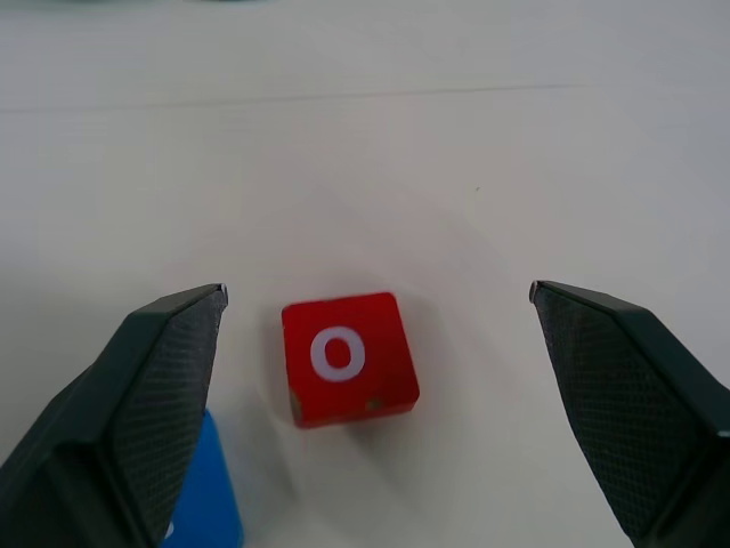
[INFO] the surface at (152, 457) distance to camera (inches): 2.6
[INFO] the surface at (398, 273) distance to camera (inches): 5.9
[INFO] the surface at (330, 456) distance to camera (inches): 4.8
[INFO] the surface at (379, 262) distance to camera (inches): 6.0
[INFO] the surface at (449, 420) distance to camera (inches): 5.0
